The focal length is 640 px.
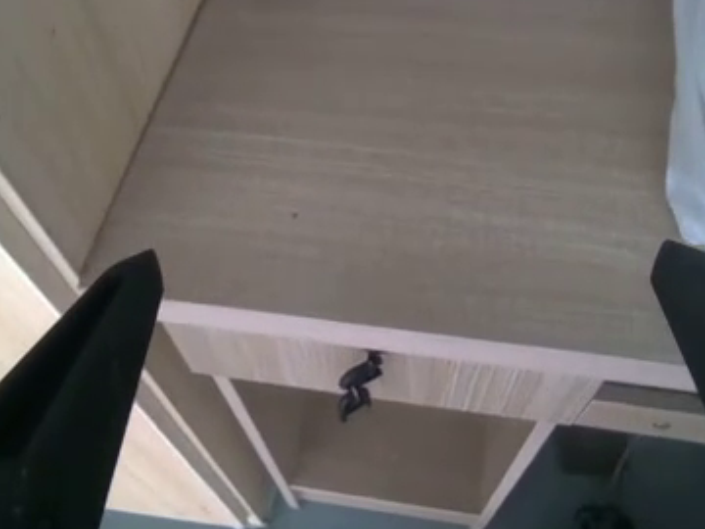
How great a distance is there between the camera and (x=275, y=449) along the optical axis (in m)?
0.75

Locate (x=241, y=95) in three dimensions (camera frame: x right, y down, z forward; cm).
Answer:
(-8.1, -12.1, 45.9)

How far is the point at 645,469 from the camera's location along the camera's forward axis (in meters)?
1.00

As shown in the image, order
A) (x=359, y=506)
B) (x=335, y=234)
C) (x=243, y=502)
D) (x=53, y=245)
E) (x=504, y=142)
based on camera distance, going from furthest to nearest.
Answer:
(x=359, y=506)
(x=243, y=502)
(x=504, y=142)
(x=335, y=234)
(x=53, y=245)

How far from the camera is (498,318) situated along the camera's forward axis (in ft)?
1.17

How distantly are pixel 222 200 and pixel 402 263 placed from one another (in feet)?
0.41

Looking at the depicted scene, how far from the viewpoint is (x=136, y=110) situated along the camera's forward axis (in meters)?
0.43

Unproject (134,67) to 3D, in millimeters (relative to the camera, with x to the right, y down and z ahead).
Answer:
(-146, -130, 422)

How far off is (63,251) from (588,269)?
0.30 meters

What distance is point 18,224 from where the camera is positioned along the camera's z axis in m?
0.33

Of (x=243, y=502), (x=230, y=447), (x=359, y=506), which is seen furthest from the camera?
(x=359, y=506)

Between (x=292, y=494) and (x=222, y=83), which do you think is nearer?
(x=222, y=83)

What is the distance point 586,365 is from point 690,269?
254mm

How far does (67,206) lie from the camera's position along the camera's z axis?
359mm

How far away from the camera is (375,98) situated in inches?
17.91

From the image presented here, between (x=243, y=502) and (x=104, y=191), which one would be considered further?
(x=243, y=502)

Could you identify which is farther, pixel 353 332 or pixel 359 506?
pixel 359 506

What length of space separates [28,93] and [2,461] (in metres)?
0.29

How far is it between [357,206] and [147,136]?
0.16m

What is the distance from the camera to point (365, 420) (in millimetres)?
937

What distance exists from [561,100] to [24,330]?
395 mm

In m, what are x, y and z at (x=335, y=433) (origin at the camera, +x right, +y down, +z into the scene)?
(-0.026, 0.253, 0.928)

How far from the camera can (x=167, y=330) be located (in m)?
0.44
